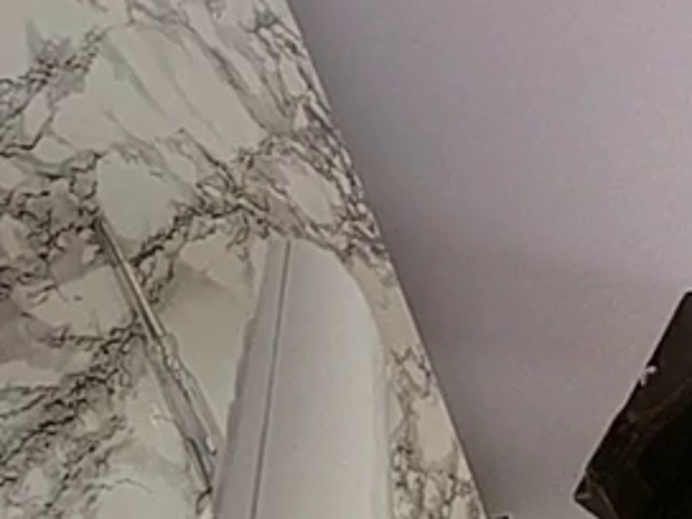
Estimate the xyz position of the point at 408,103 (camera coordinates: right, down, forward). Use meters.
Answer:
(0.058, -0.144, 0.786)

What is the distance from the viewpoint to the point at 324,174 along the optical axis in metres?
0.672

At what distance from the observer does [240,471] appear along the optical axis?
0.093 meters

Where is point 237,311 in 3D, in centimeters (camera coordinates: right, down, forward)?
(-5.6, 2.7, 44.4)

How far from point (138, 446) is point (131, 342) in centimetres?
4.6

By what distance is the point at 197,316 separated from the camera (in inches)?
15.85

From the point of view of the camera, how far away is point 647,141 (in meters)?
0.728

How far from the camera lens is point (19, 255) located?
11.68 inches

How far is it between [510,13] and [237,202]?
38.5 centimetres

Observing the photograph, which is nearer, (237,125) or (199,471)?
(199,471)

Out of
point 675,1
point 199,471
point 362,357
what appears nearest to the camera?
point 362,357

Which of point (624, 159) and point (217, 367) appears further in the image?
point (624, 159)

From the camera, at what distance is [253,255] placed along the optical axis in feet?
1.610

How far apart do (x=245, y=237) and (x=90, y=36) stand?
146 mm

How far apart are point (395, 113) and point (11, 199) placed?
1.729 ft

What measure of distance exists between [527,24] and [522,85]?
0.186 ft

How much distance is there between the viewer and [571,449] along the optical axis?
0.765 meters

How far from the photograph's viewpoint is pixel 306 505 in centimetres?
8.6

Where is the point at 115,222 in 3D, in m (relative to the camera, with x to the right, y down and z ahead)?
(-0.100, -0.016, 0.365)

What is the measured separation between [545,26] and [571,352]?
29.5 centimetres

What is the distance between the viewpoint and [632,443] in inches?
6.31

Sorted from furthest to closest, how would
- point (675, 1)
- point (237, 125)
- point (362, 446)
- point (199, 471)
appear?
point (675, 1), point (237, 125), point (199, 471), point (362, 446)

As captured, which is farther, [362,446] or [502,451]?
[502,451]
